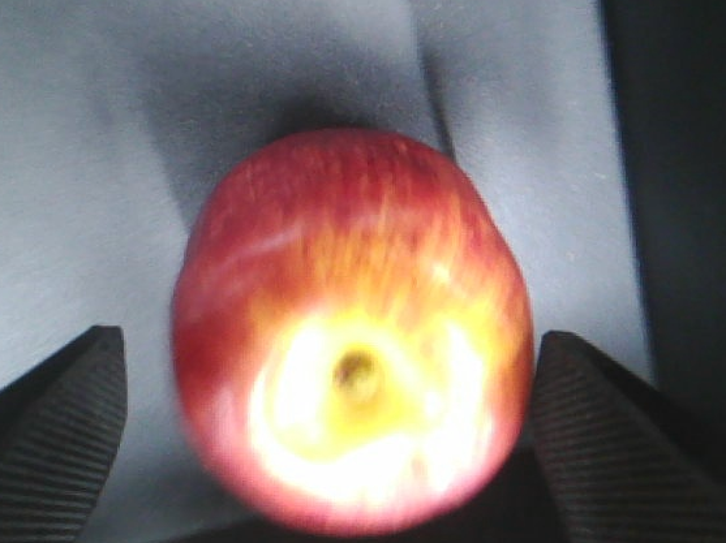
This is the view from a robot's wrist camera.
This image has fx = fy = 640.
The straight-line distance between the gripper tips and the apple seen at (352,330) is 0.017m.
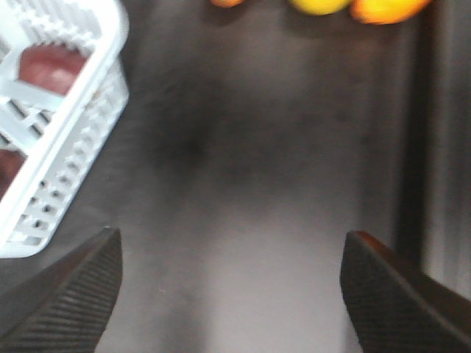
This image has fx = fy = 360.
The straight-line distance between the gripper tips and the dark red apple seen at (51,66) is 0.350m.
